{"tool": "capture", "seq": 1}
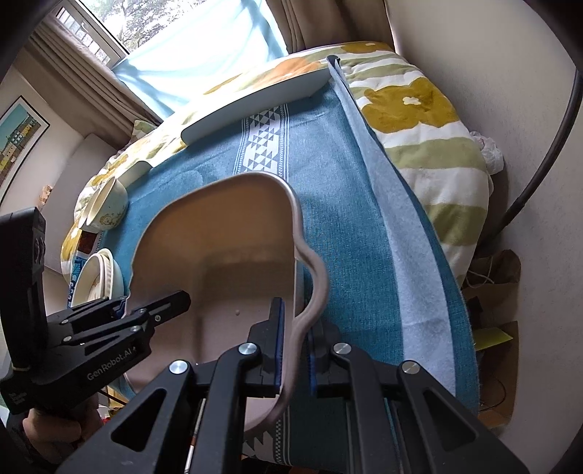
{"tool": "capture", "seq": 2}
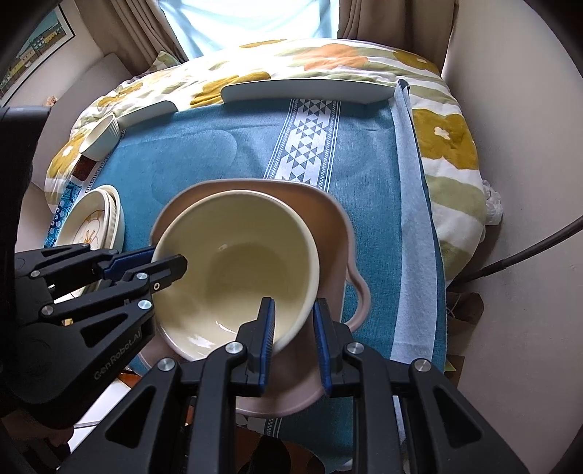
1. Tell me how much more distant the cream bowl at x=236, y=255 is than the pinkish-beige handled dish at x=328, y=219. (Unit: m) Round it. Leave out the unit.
0.02
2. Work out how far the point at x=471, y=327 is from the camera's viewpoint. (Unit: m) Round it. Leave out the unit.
0.48
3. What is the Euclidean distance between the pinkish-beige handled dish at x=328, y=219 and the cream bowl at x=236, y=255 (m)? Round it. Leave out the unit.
0.07
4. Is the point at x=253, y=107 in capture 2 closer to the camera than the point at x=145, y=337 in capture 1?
No
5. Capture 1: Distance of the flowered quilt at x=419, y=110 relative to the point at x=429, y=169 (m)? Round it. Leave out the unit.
0.19
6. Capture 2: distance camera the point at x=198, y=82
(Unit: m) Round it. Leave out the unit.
0.69
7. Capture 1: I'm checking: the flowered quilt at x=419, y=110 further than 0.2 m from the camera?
Yes
